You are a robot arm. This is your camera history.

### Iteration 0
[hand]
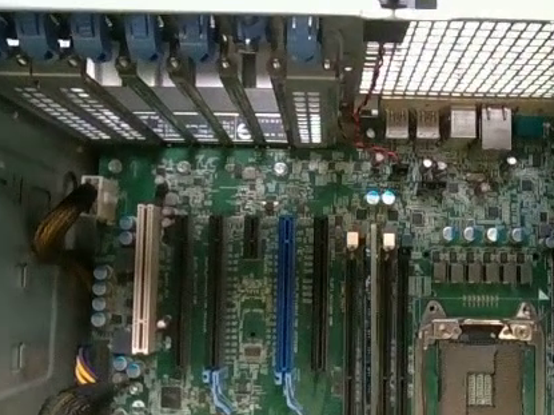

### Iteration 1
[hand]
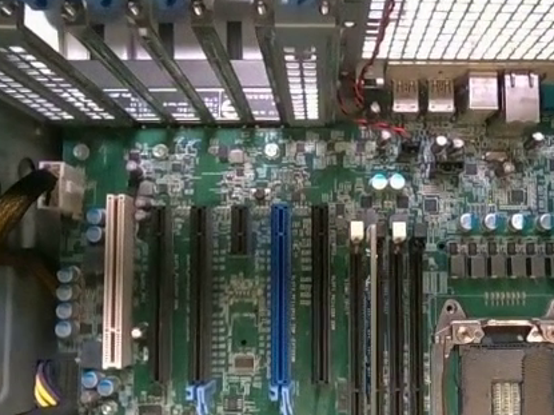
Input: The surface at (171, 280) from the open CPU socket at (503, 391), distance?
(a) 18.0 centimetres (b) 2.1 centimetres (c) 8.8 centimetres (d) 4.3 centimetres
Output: a
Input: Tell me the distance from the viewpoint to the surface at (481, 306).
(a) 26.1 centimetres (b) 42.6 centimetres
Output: a
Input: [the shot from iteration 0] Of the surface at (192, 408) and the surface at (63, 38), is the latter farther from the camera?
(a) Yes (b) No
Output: b
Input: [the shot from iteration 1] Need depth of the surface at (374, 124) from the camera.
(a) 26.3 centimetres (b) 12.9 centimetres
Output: a
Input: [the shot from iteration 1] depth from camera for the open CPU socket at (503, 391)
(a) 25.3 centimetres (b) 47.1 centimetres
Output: a
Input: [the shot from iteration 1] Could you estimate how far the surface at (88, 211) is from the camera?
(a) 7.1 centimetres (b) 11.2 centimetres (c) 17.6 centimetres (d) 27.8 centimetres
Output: d
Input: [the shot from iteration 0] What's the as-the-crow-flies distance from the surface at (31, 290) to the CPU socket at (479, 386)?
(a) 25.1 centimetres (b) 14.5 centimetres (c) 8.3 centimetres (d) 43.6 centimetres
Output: a
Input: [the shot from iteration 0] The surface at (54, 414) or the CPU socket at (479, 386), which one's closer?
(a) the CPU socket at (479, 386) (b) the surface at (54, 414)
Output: b
